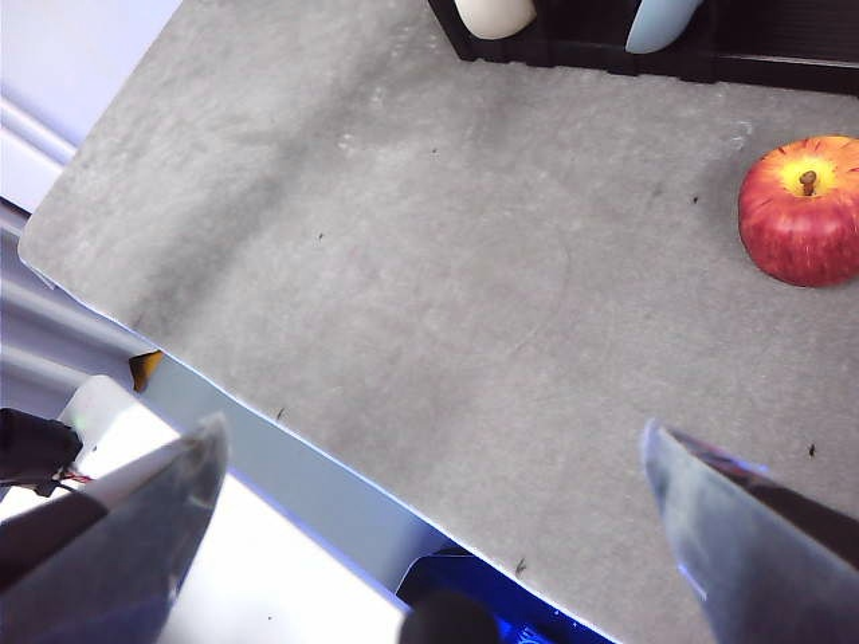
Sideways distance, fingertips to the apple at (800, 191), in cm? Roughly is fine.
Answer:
right 18 centimetres
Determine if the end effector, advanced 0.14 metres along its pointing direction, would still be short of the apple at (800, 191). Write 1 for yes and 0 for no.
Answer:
1
